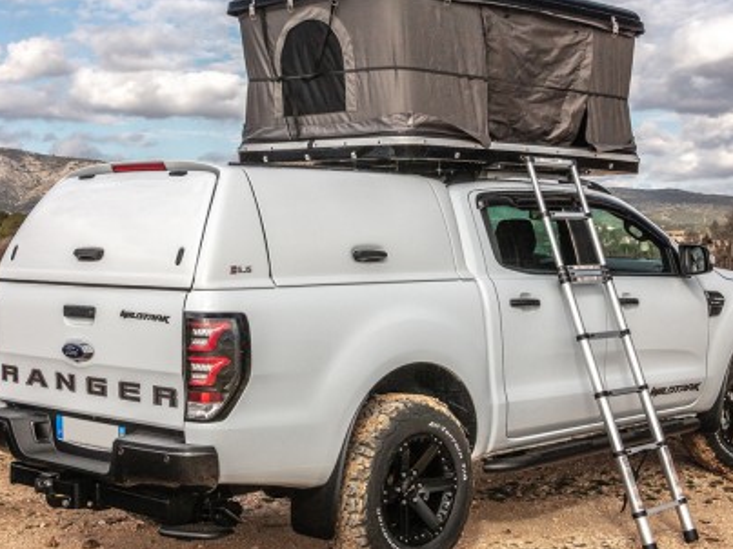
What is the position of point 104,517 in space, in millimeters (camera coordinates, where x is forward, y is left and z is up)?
(7139, 1494, -1384)

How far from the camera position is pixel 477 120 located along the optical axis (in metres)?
6.86

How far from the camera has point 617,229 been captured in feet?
26.3

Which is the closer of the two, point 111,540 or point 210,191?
point 210,191

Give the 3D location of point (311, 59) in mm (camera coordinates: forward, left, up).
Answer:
(7049, 313, 1235)

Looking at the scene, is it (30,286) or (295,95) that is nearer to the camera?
(30,286)

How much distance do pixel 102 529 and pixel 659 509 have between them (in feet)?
9.82

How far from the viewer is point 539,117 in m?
7.38

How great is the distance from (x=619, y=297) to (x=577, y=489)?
58.3 inches

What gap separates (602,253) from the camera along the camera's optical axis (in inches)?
280

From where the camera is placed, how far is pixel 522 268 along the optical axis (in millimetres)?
6646

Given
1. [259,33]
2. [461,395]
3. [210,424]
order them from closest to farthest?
[210,424] < [461,395] < [259,33]

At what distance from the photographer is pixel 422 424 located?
573 centimetres

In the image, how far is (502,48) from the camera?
7.09m

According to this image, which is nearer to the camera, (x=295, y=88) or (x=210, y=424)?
(x=210, y=424)

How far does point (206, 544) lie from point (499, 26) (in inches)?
130

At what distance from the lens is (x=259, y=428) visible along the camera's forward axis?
5.20 m

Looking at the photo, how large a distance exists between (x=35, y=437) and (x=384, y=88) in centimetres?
251

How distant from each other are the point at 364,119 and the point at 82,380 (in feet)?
6.99

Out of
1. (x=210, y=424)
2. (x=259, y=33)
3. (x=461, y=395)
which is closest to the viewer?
(x=210, y=424)

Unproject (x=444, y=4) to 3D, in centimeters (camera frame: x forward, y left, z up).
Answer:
(669, -43, 147)

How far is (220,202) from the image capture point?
5.33 m

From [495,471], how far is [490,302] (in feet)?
2.81
